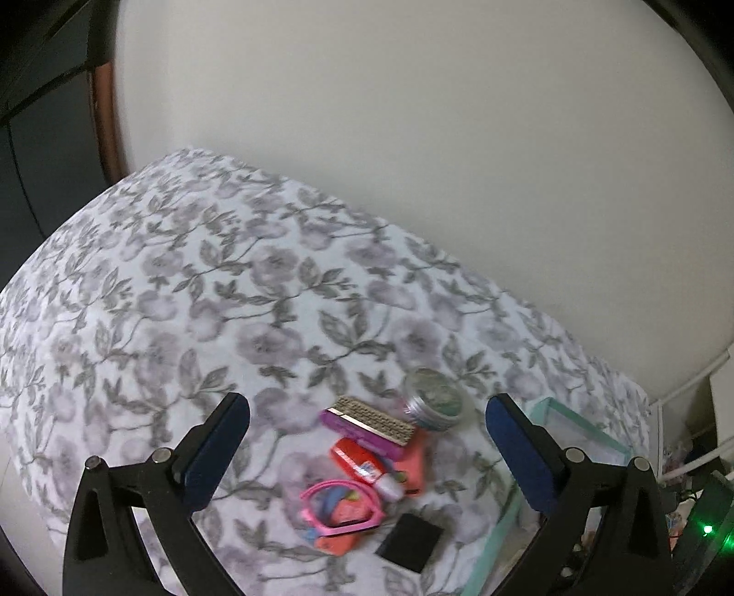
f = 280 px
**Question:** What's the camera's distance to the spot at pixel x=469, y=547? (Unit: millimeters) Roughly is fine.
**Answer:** 204 millimeters.

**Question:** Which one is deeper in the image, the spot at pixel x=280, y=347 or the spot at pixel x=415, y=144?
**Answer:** The spot at pixel x=415, y=144.

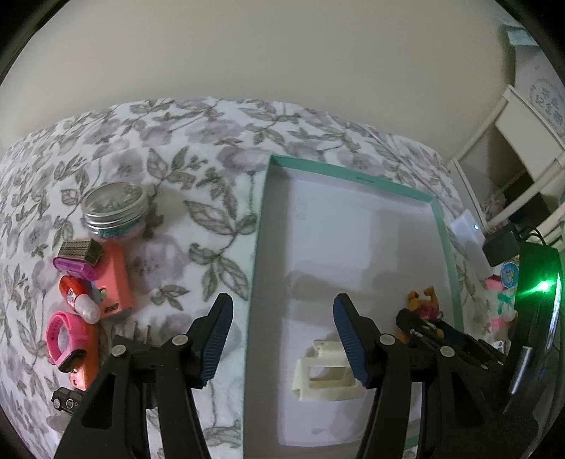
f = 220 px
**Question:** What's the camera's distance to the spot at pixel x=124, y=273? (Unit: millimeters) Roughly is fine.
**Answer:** 157 millimeters.

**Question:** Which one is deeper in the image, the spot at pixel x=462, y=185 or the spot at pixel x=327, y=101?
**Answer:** The spot at pixel x=462, y=185.

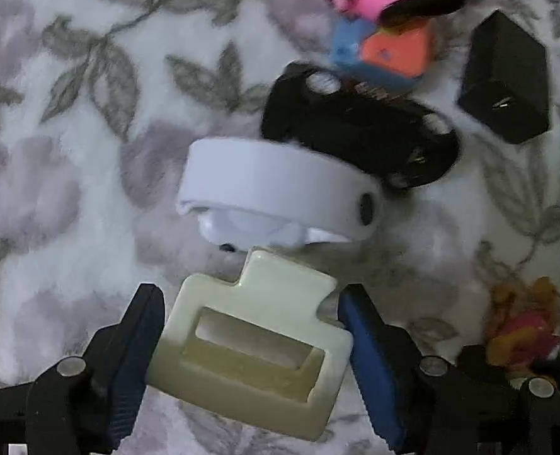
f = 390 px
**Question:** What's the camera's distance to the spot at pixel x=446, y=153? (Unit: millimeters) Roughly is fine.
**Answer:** 138 millimeters.

